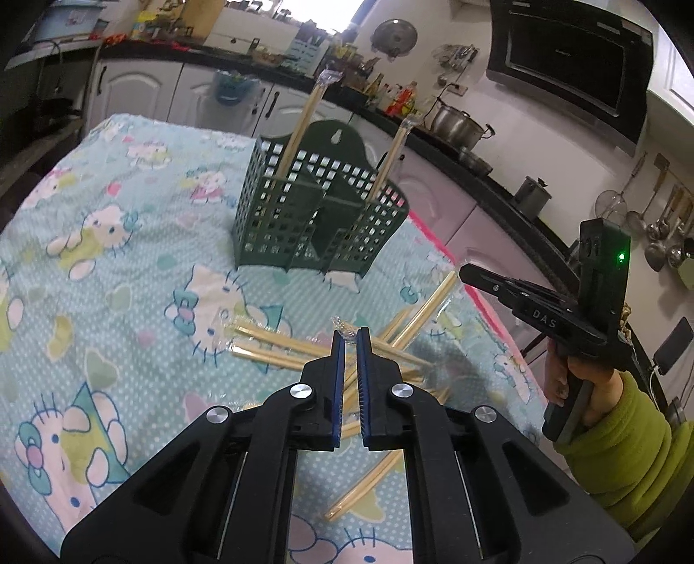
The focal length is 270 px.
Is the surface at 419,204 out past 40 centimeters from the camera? Yes
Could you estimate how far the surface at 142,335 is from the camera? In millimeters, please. 157 millimeters
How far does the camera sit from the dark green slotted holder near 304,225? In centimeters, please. 26.2 centimeters
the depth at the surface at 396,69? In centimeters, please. 140.0 centimeters
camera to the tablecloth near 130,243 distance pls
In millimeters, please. 204 millimeters
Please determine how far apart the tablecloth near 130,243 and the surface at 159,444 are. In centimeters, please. 19.6 centimeters
